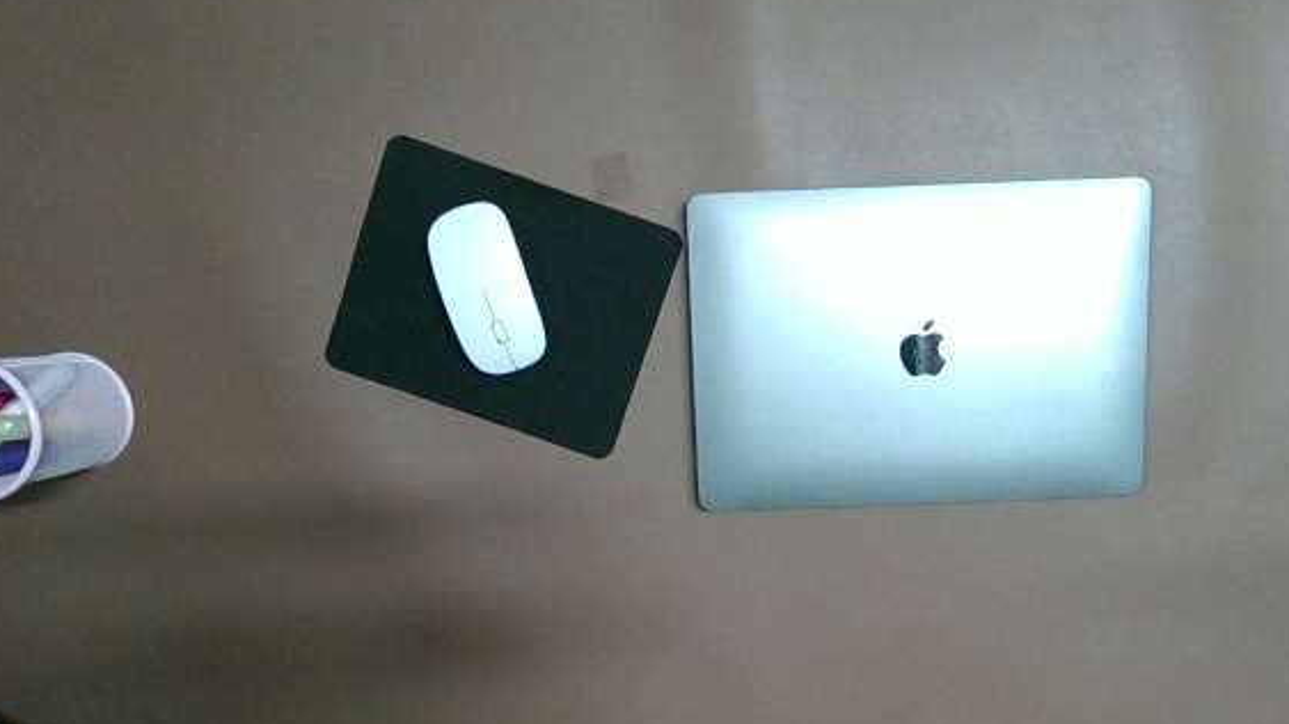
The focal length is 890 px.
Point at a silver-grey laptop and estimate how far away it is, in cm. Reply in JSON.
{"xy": [916, 342], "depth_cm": 58.8}
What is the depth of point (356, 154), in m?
0.58
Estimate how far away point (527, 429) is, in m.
0.61
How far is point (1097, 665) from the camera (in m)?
0.62
